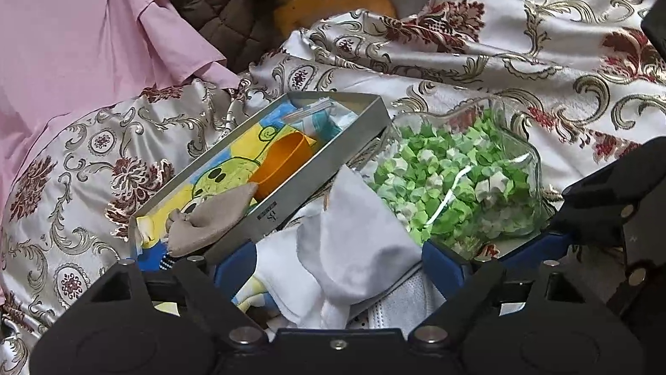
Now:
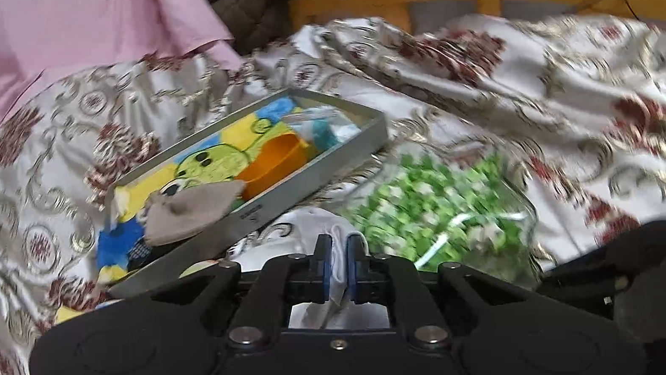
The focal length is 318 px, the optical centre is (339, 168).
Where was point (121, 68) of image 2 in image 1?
[123, 106]
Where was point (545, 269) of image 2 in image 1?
[560, 210]
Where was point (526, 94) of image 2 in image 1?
[514, 50]
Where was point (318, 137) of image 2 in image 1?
[320, 130]
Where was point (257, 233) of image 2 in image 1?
[277, 231]
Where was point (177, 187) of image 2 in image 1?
[195, 204]
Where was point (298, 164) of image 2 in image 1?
[305, 158]
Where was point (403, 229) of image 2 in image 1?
[411, 195]
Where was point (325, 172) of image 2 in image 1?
[334, 161]
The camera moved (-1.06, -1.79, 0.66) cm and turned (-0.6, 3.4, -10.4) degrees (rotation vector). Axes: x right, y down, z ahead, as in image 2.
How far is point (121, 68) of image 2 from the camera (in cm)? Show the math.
In image 1: (123, 106)
Lens distortion: too large to triangulate
Depth: about 51.4 cm
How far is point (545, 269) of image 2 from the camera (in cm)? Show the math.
In image 1: (560, 210)
Lens distortion: too large to triangulate
Depth: about 17.3 cm
